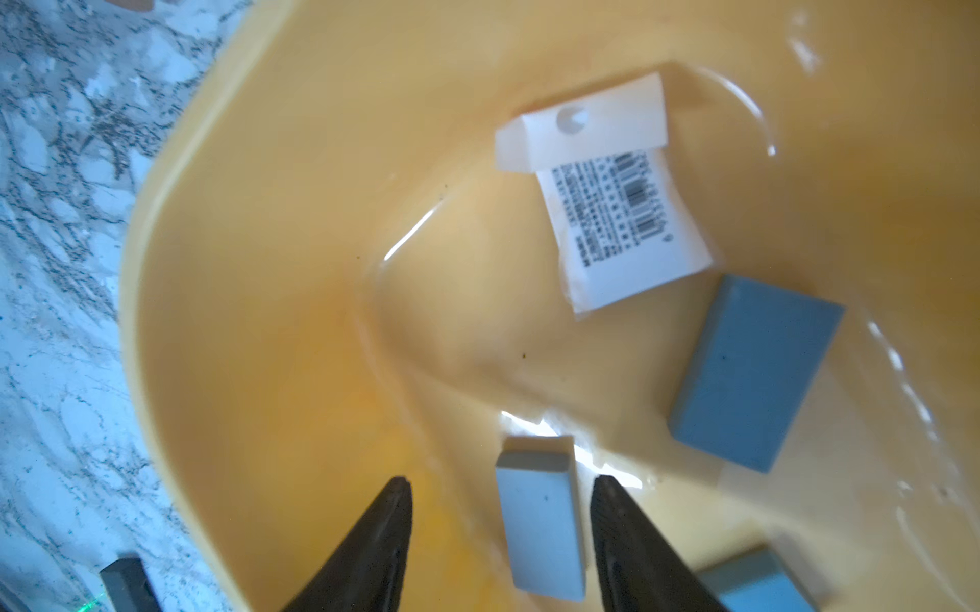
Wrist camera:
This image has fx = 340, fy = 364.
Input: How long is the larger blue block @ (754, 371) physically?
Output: Tip to tip, the larger blue block @ (754, 371) measures about 4.3 cm.
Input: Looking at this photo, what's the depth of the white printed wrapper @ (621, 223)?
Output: By my estimate, the white printed wrapper @ (621, 223) is 8.7 cm from the camera.
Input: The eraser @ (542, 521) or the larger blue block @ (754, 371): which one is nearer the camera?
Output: Of the eraser @ (542, 521) and the larger blue block @ (754, 371), nearest the camera position is the larger blue block.
